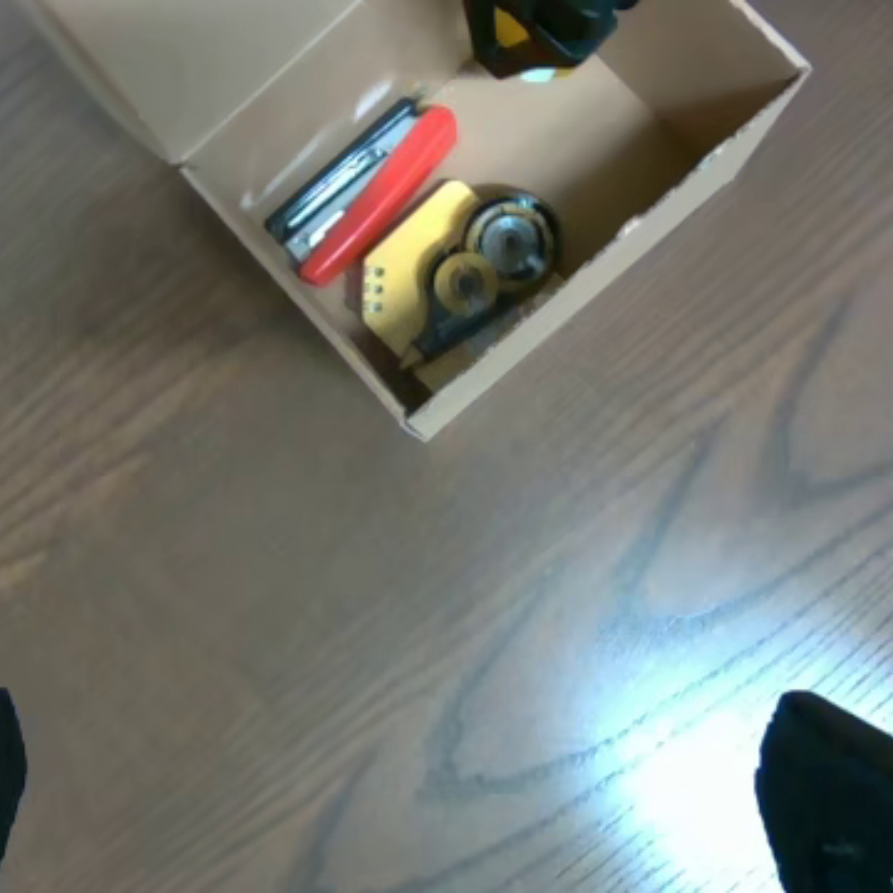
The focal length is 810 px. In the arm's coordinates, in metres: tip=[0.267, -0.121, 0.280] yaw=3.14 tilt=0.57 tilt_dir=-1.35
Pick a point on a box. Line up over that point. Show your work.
Box: pixel (241, 83)
Spot straight below the gripper: (466, 580)
Offset right in the image: about -0.082 m
Offset up in the image: about 0.194 m
Image right, in the arm's axes = (cos(yaw), sin(yaw)) = (cos(3.14), sin(3.14)) = (-1.000, 0.002)
Image up, in the arm's axes = (-sin(yaw), cos(yaw)) = (-0.002, -1.000)
Move = offset right * image right + offset up * image up = -0.082 * (-1.000, 0.002) + 0.194 * (-0.002, -1.000) = (0.082, -0.194) m
Target = tip + move = (0.267, -0.121) + (0.082, -0.194) = (0.349, -0.315) m
Distance to move = sqrt(0.082^2 + (-0.194)^2) = 0.211 m
Lined up before moving (within 0.02 m)? 0.211 >= 0.02, so no
